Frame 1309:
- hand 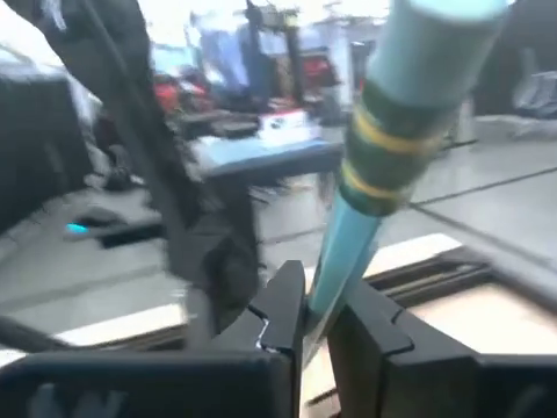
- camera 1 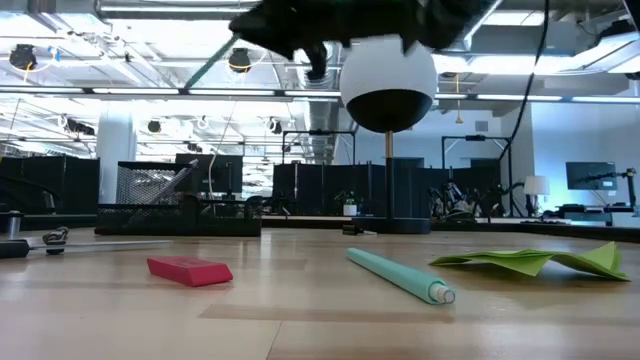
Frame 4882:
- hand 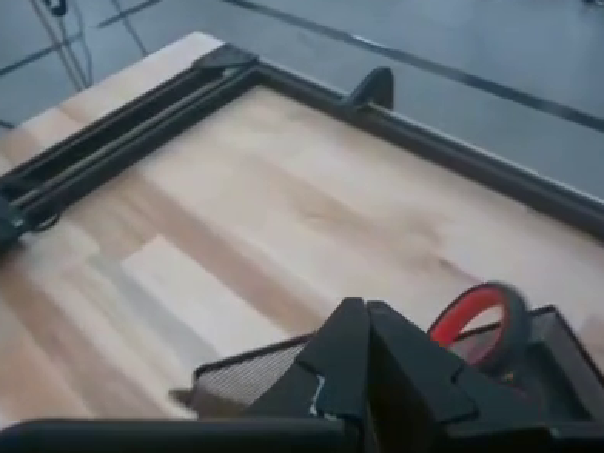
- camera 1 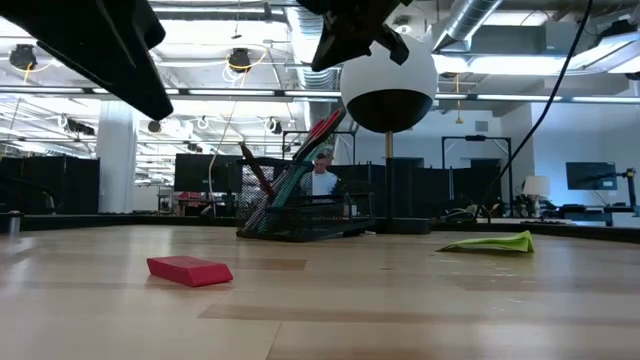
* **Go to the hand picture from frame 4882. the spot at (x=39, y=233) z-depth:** 473 millimetres
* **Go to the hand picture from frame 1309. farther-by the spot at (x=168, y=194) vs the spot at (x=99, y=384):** 328 millimetres
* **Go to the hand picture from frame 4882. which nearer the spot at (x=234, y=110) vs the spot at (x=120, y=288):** the spot at (x=120, y=288)
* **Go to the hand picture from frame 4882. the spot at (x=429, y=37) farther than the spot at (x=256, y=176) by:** 1873 millimetres
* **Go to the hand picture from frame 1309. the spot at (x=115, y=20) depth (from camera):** 289 millimetres
